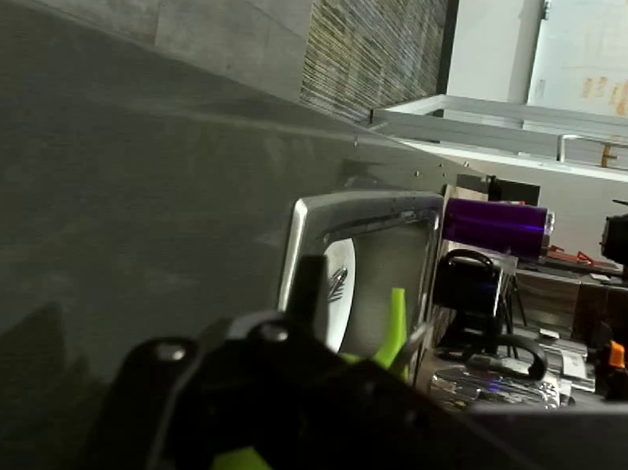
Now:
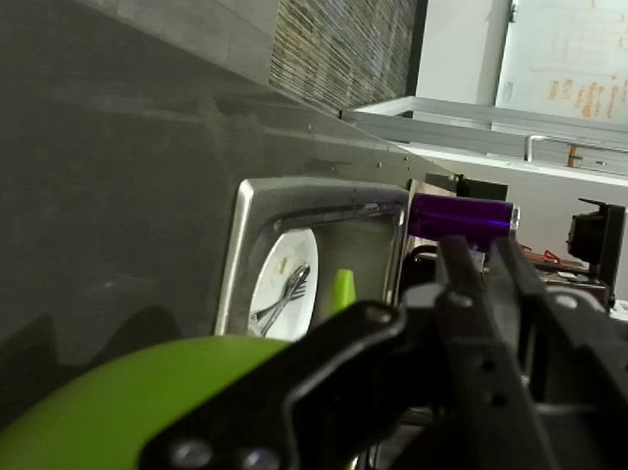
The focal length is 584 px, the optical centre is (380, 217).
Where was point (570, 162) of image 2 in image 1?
[604, 162]
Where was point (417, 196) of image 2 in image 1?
[451, 200]
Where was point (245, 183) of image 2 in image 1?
[300, 202]
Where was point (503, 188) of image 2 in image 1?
[535, 188]
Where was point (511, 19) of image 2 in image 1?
[544, 16]
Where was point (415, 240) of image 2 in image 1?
[449, 244]
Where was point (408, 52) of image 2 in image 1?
[439, 50]
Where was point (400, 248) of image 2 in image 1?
[435, 252]
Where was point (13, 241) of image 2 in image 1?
[119, 268]
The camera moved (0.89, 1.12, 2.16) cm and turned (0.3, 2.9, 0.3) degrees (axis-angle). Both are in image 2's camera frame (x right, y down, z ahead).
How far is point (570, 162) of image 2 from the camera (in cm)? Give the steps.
Match in image 1: (604, 162)
Lens distortion: small
With the camera's turn undone = (604, 162) rotated by (-0.3, -2.9, -0.3) degrees = (570, 165)
Parallax in y = 165 − 162 = 3 px, too small to triangulate
Estimated depth ≈ 319.2 cm
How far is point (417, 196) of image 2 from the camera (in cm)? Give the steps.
Match in image 1: (451, 200)
Lens distortion: small
With the camera's turn undone = (451, 200) rotated by (-0.3, -2.9, -0.3) degrees = (421, 203)
Parallax in y = 203 − 196 = 7 px, too small to triangulate
Estimated depth ≈ 89.8 cm
